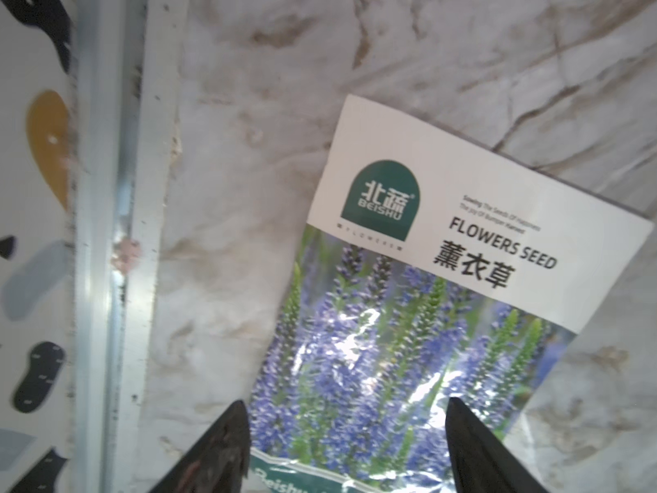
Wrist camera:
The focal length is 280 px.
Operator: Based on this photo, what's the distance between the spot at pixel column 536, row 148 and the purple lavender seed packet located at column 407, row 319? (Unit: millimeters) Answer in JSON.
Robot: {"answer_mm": 72}
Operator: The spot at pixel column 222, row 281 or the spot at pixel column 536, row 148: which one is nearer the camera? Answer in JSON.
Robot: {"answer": "spot at pixel column 536, row 148"}
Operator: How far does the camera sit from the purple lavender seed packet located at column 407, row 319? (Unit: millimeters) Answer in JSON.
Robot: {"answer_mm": 109}
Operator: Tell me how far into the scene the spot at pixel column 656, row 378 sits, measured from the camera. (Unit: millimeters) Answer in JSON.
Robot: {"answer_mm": 98}
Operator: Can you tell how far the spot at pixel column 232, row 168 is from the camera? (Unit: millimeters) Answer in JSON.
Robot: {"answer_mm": 107}
